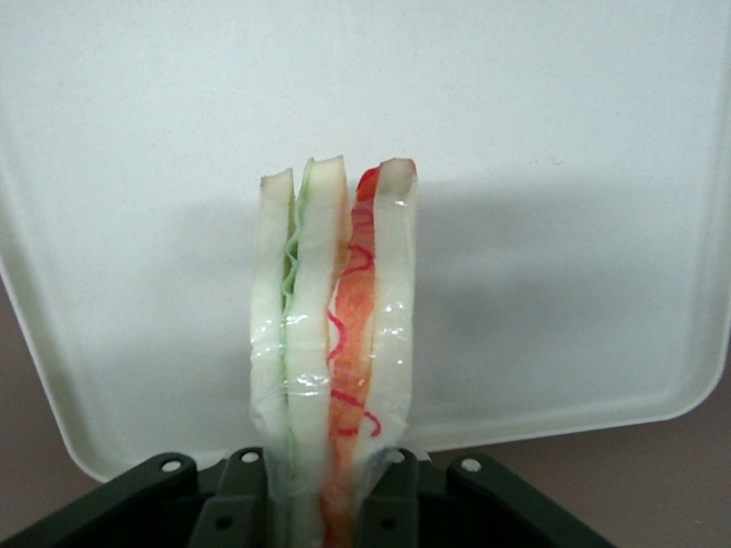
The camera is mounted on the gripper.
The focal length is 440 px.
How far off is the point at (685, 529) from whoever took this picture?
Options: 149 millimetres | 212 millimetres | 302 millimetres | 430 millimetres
302 millimetres
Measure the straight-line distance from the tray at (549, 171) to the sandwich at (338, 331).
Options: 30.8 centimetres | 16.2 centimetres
16.2 centimetres
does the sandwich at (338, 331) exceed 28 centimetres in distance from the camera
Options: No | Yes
No
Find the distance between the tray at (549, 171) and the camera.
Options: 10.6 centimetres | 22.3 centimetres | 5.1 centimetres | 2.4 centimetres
22.3 centimetres
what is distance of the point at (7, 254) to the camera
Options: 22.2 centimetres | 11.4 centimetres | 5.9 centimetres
22.2 centimetres
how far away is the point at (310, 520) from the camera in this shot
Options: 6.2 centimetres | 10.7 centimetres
10.7 centimetres
